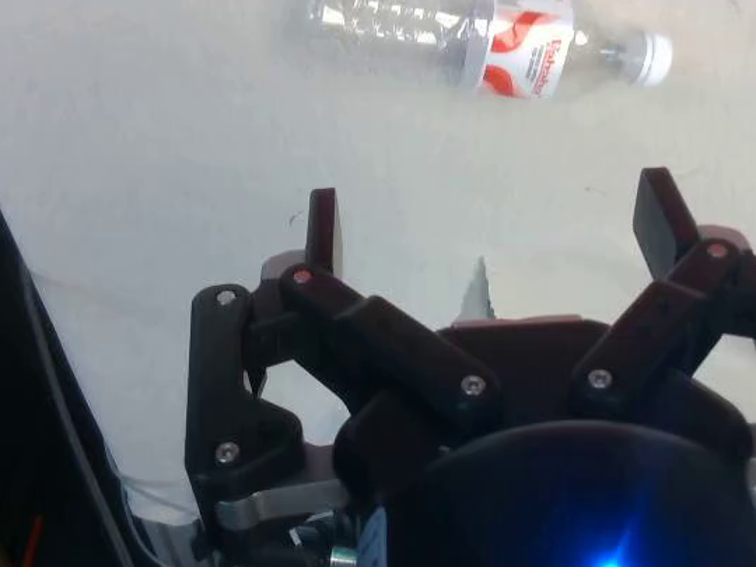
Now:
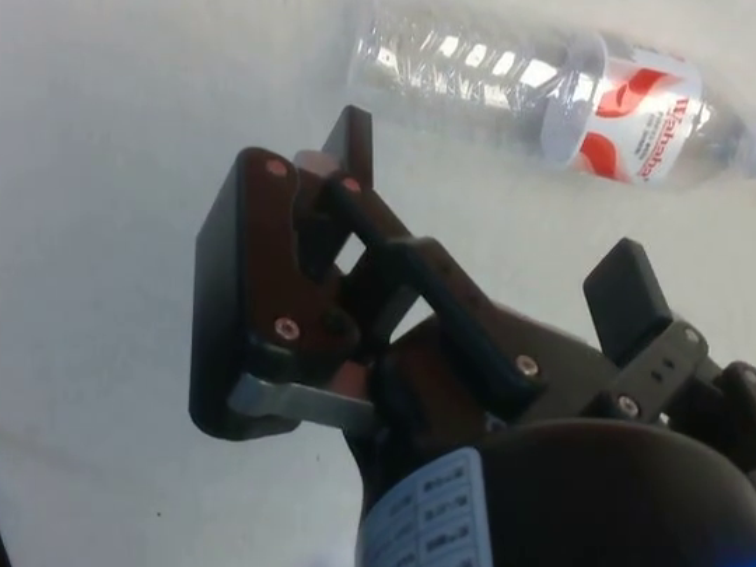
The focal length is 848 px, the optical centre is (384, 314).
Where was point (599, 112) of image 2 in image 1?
[493, 49]
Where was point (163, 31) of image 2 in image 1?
[158, 12]
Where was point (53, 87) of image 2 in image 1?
[81, 63]
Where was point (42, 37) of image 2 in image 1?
[68, 26]
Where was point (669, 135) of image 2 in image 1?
[551, 61]
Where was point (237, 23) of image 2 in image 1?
[213, 0]
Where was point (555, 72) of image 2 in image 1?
[457, 19]
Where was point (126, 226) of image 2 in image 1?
[151, 163]
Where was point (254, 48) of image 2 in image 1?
[229, 17]
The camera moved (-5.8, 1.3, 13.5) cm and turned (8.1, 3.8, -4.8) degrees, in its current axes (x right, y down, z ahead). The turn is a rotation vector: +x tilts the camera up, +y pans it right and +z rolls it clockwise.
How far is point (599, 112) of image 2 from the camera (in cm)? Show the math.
In image 1: (493, 49)
Lens distortion: small
Without the rotation = (493, 49) rotated by (-8.1, -3.8, 4.8) degrees = (450, 184)
Disparity in x = 450 - 599 = -149 px
Pixels from centre = 450 - 384 = 66 px
Depth = (focal length · move right - pixels from centre · move ahead) / disparity = (848 · (-5.8) - 66 · 13.5) / (-149) = (-4918.4 - 891) / (-149) = -5809.4 / (-149) = 39.0 cm
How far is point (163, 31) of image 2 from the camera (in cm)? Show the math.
In image 1: (158, 12)
Lens distortion: small
Without the rotation = (158, 12) rotated by (-8.1, -3.8, 4.8) degrees = (128, 118)
Disparity in y = 118 - 31 = 87 px
Pixels from centre = 118 - 314 = -196 px
Depth = (focal length · move down - pixels from centre · move ahead) / disparity = (848 · 1.3 - (-196) · 13.5) / 87 = (1102.4 - (-2646)) / 87 = 3748.4 / 87 = 43.1 cm
